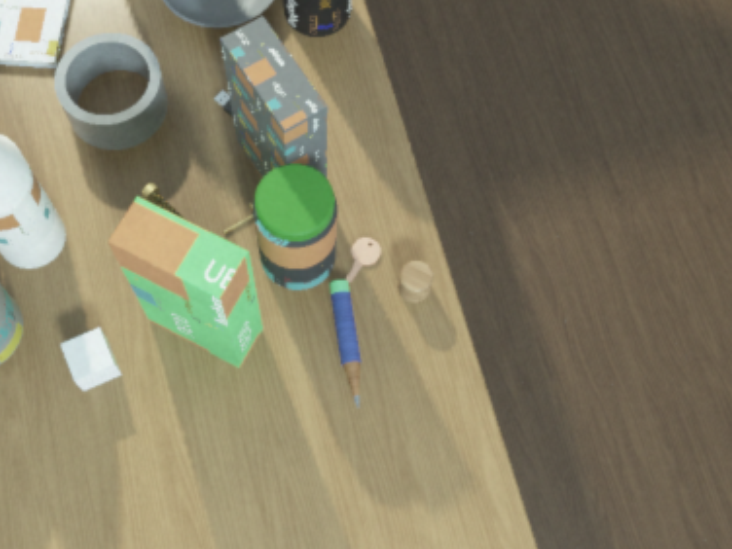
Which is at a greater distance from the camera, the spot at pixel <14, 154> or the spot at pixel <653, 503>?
spot at pixel <653, 503>
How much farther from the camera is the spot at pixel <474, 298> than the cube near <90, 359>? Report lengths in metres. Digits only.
0.896
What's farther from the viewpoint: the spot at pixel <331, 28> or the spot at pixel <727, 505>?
spot at pixel <727, 505>
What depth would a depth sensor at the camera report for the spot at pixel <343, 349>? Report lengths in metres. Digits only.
0.836
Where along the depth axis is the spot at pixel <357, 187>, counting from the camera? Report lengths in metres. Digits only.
0.904
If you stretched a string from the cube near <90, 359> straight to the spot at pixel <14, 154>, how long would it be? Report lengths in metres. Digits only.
0.177
